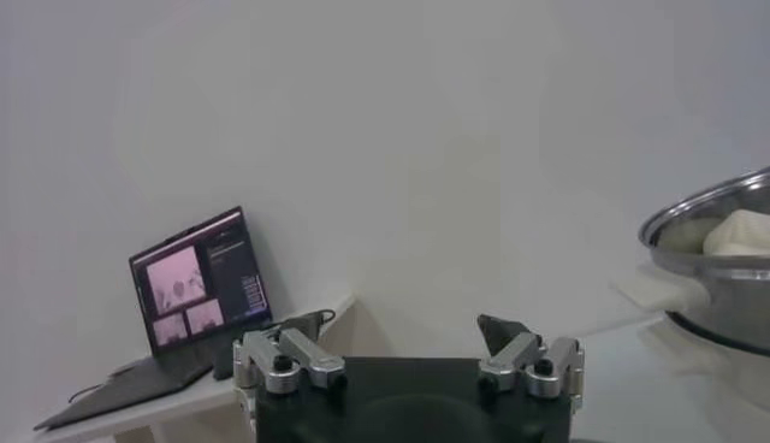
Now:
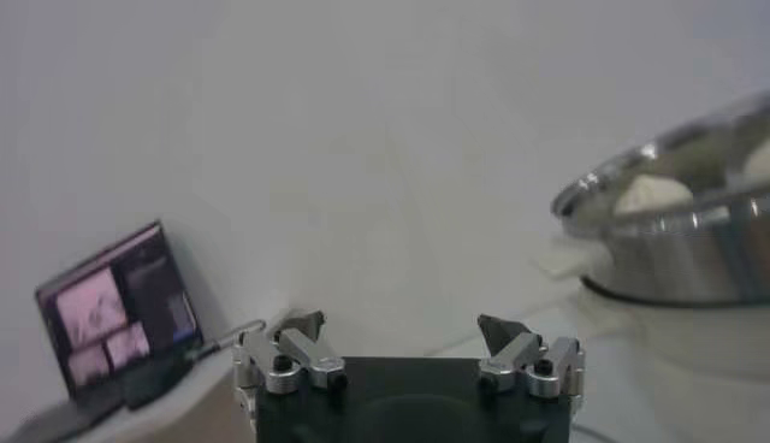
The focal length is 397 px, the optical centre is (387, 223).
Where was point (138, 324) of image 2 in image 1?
[215, 299]
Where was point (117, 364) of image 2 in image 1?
[194, 331]
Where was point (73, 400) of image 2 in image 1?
[157, 360]
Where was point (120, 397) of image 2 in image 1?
[206, 364]
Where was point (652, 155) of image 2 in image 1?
[755, 186]
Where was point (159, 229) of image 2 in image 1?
[239, 215]
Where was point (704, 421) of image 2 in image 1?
out of view
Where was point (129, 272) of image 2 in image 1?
[210, 252]
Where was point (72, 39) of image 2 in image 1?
[178, 35]
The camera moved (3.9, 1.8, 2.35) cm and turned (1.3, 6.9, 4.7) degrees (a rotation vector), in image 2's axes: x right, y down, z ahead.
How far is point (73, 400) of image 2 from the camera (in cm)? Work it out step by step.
Match in image 1: (157, 360)
Lens distortion: small
With the camera's turn undone = (157, 360) rotated by (-1.3, -6.9, -4.7) degrees = (100, 404)
Parallax in x = 100 - 73 = 27 px
Pixels from centre = 100 - 387 = -287 px
Depth = (focal length * move right - pixels from centre * move ahead) / parallax = (397 * 3.9 - (-287) * 2.35) / 27 = (1548.3 - (-674.45)) / 27 = 2222.75 / 27 = 82.3 cm
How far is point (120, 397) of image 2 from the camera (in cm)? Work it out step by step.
Match in image 1: (206, 364)
Lens distortion: small
With the camera's turn undone = (206, 364) rotated by (-1.3, -6.9, -4.7) degrees = (156, 401)
Parallax in x = 156 - 120 = 36 px
Pixels from centre = 156 - 387 = -231 px
Depth = (focal length * move right - pixels from centre * move ahead) / parallax = (397 * 3.9 - (-231) * 2.35) / 36 = (1548.3 - (-542.85)) / 36 = 2091.15 / 36 = 58.1 cm
